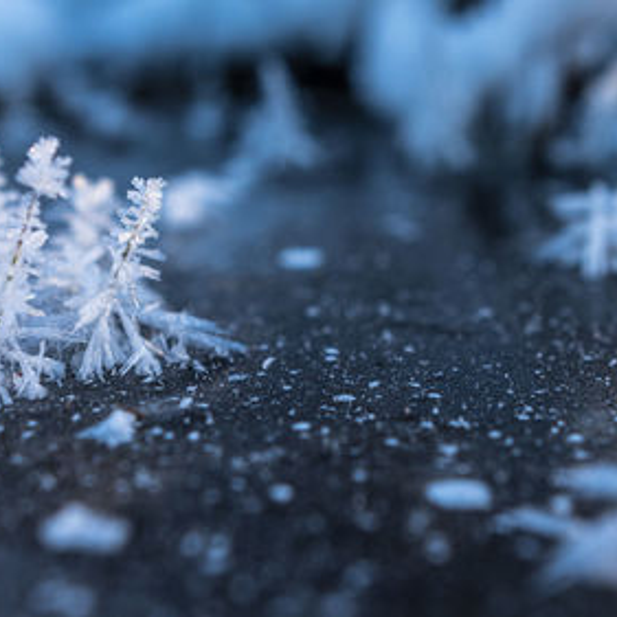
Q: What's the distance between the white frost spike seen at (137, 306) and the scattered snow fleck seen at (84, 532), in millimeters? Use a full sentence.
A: The vector from the white frost spike seen at (137, 306) to the scattered snow fleck seen at (84, 532) has a length of 49 millimeters.
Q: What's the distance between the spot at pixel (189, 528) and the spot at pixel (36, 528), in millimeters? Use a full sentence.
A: The vector from the spot at pixel (189, 528) to the spot at pixel (36, 528) has a length of 19 millimeters.
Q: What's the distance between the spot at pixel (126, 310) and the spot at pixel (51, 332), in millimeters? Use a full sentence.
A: The vector from the spot at pixel (126, 310) to the spot at pixel (51, 332) has a length of 12 millimeters.
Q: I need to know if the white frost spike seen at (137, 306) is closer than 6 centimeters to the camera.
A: no
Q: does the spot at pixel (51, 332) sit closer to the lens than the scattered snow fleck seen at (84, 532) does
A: no
